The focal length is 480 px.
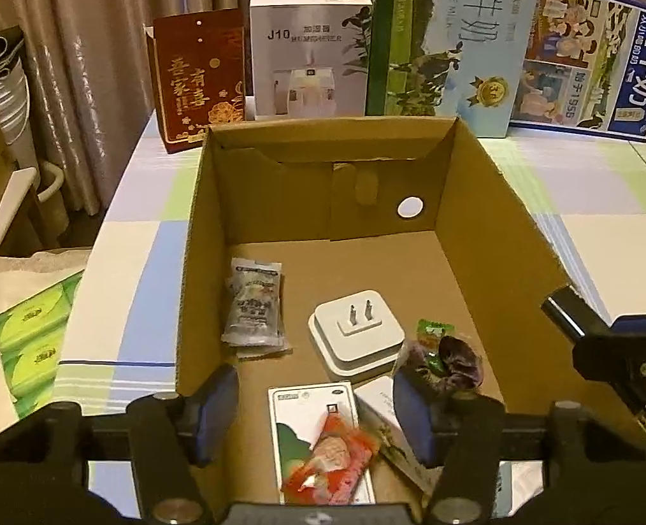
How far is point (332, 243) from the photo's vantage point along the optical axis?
45.2 centimetres

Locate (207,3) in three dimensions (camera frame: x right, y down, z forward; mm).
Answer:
(-339, -762, 1223)

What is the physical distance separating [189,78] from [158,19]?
0.268ft

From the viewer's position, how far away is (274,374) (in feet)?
1.145

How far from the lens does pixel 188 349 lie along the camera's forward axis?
0.226 meters

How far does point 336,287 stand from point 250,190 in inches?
4.45

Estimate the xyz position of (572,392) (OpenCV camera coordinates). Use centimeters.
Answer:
(14.6, 7.6, 24.3)

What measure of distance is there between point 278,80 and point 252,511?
0.522 m

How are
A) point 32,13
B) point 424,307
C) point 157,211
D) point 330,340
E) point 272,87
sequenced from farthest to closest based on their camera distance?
point 32,13 → point 272,87 → point 157,211 → point 424,307 → point 330,340

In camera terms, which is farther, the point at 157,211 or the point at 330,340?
the point at 157,211

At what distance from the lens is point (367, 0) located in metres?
0.466

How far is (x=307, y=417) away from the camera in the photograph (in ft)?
0.956

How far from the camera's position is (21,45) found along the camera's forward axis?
1100 mm

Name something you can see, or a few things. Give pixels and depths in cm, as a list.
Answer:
- box [495, 212]: 33.5 cm
- white card [294, 417]: 29.1 cm

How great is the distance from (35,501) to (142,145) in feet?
1.921

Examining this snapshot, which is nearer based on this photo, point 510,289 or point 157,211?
point 510,289

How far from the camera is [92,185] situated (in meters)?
1.581

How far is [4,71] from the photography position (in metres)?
1.022
